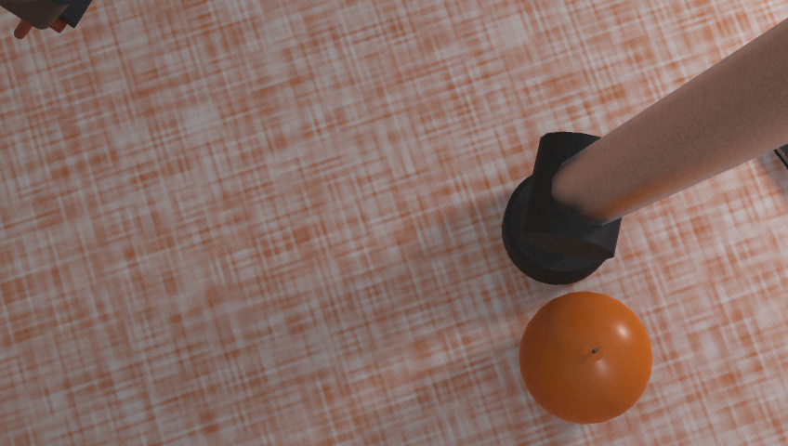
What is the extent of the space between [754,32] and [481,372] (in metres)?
0.305

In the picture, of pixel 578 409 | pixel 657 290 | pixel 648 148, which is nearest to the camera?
pixel 648 148

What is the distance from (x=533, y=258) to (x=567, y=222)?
101 millimetres

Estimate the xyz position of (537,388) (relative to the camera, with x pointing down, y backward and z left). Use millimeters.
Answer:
(103, -780, -89)

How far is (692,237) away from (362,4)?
11.02 inches

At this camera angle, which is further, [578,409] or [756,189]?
[756,189]

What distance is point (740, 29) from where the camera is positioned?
88.2cm

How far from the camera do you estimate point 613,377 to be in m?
0.762

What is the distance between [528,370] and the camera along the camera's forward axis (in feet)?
2.568

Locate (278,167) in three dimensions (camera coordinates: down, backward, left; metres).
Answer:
(-0.038, -0.866, 0.079)

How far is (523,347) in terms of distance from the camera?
2.596 feet

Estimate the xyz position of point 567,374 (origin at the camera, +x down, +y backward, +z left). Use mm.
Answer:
(92, -763, -105)

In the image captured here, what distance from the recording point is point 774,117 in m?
0.480

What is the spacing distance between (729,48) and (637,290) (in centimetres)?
18.4

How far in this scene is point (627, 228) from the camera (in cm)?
85.5

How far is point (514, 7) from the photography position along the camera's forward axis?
0.887 m

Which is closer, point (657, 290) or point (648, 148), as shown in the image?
point (648, 148)

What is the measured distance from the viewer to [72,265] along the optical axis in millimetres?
855

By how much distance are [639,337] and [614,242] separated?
0.077 metres

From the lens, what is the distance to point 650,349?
784mm

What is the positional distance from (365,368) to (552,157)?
20.3 cm

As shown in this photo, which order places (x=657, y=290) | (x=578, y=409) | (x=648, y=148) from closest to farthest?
1. (x=648, y=148)
2. (x=578, y=409)
3. (x=657, y=290)
